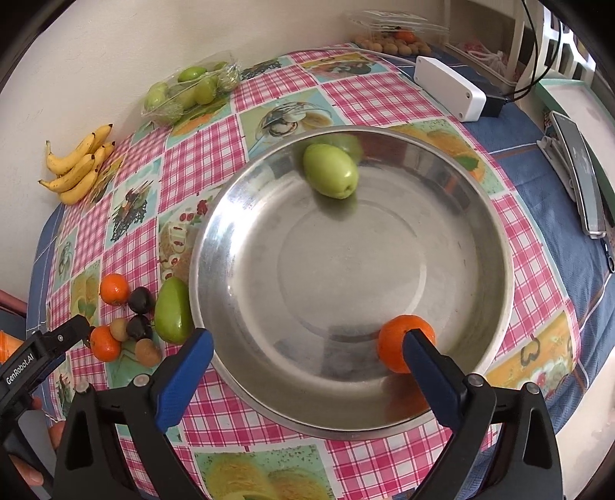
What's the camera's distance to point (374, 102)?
23.1cm
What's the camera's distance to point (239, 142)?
24.5cm
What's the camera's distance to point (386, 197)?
18.4cm
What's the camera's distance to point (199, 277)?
15.9cm
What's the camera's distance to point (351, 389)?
14.1cm
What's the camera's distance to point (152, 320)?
19.1cm
